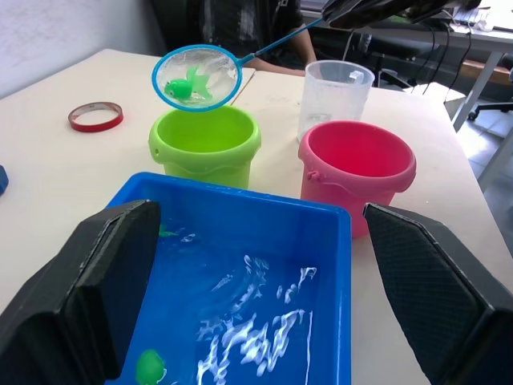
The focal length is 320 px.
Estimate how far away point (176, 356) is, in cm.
22.5
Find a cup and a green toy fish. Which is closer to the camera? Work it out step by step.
Cup: pixel (337, 86), depth ≈ 40.4 cm
Green toy fish: pixel (179, 88), depth ≈ 29.1 cm
Compare the depths: 29.1 < 40.4
Closer to the camera: green toy fish
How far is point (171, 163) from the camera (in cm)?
29.0
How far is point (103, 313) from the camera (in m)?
0.059
